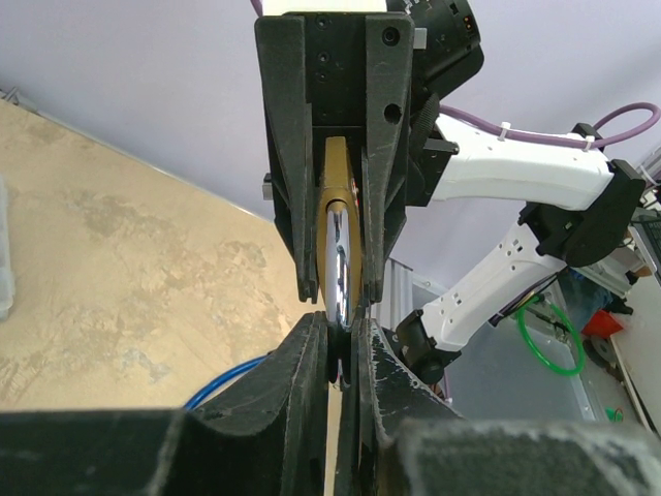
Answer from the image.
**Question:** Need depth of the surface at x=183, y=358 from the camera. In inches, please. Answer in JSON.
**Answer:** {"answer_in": 22.7}

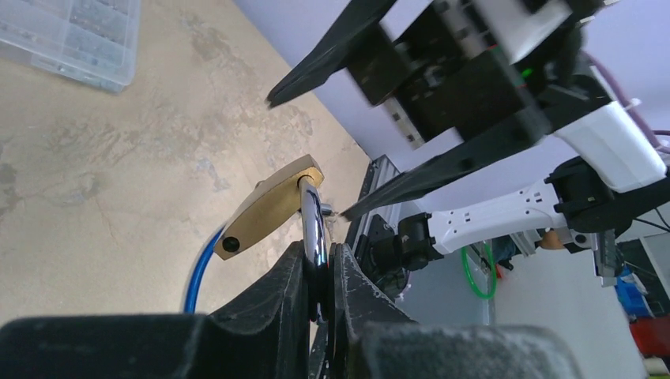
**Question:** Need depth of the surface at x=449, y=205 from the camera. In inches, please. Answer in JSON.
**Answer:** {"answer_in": 36.5}

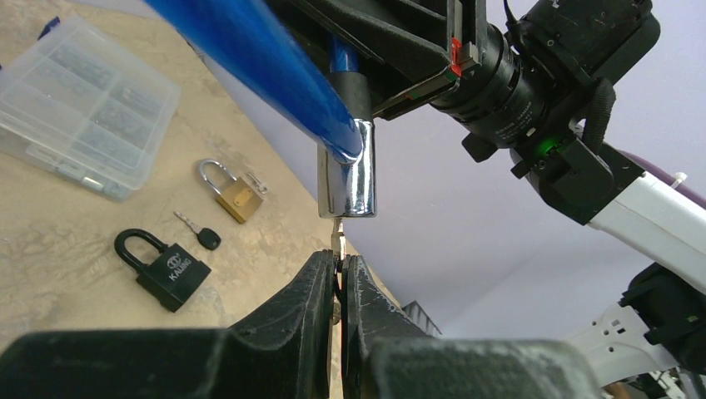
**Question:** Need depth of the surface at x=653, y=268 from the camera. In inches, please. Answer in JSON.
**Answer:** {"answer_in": 15.5}

